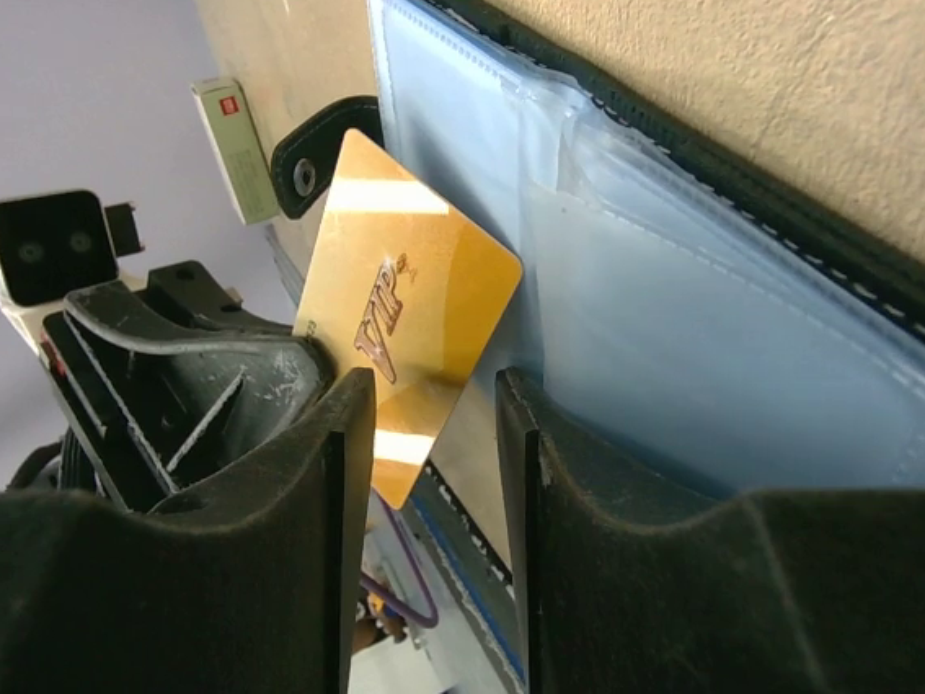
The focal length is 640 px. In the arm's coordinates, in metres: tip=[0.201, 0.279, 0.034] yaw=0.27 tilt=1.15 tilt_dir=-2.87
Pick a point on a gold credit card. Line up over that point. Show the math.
Gold credit card: at (405, 294)
Going straight down, the gripper lands at: (439, 376)
Offset right in the image ≈ -0.015 m
Offset up in the image ≈ 0.014 m
Image right, in the arm's axes = (cos(yaw), sin(yaw)) = (cos(0.27), sin(0.27)) = (0.964, 0.267)
Image up, in the arm's axes = (-sin(yaw), cos(yaw)) = (-0.267, 0.964)
Move = offset right × image right + offset up × image up = -0.015 × (0.964, 0.267) + 0.014 × (-0.267, 0.964) = (-0.018, 0.009) m
New position = tip + move = (0.201, 0.279) + (-0.018, 0.009) = (0.183, 0.288) m
Distance to move = √((-0.018)² + 0.009²) = 0.02012 m
Already lined up (within 0.02 m)? 0.02012 ≥ 0.02, so no
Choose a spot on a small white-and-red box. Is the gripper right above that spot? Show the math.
Small white-and-red box: at (242, 147)
Going straight down, the gripper lands at: (439, 376)
Offset right in the image ≈ -0.379 m
Offset up in the image ≈ -0.193 m (measured parallel to the ground, though from here the point appears above the landing spot)
Image right, in the arm's axes = (cos(yaw), sin(yaw)) = (cos(0.27), sin(0.27)) = (0.964, 0.267)
Image up, in the arm's axes = (-sin(yaw), cos(yaw)) = (-0.267, 0.964)
Move = offset right × image right + offset up × image up = -0.379 × (0.964, 0.267) + (-0.193) × (-0.267, 0.964) = (-0.314, -0.287) m
New position = tip + move = (0.201, 0.279) + (-0.314, -0.287) = (-0.113, -0.008) m
Distance to move = √((-0.314)² + (-0.287)²) = 0.425 m
Lined up (within 0.02 m)? 0.425 ≥ 0.02, so no
